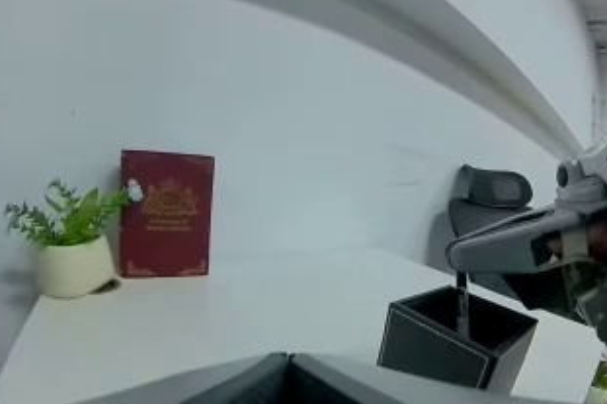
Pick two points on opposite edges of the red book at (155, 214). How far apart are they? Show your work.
Real span ≈ 15.2 cm
Opposite edges: (122, 214), (210, 216)
Span in the image = √((210 - 122)² + (216 - 214)²) = 88 px
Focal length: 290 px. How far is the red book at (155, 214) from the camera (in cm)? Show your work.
Depth = focal length · real span / span in the image = 290 · 15.2 / 88 = 50.1 cm
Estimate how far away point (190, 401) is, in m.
0.07
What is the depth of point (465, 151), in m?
1.07
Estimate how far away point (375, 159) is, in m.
0.81
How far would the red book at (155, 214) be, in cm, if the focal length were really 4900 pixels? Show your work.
Depth = focal length · real span / span in the image = 4900 · 15.2 / 88 = 846.4 cm
